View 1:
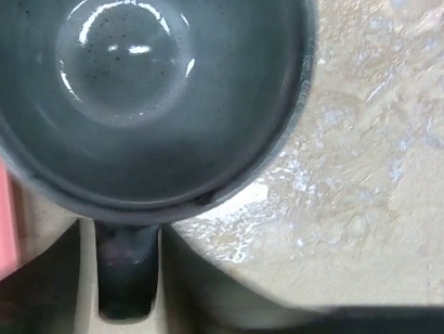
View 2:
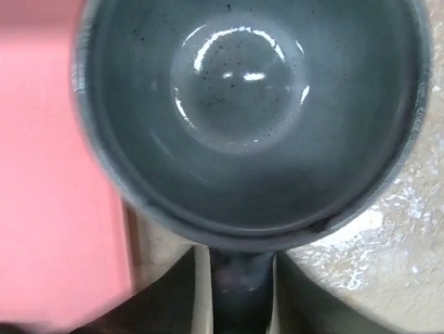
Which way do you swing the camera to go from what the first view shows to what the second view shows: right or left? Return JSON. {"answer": "left"}
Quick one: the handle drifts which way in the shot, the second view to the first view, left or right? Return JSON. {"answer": "left"}
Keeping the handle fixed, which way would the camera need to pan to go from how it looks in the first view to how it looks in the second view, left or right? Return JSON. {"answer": "left"}
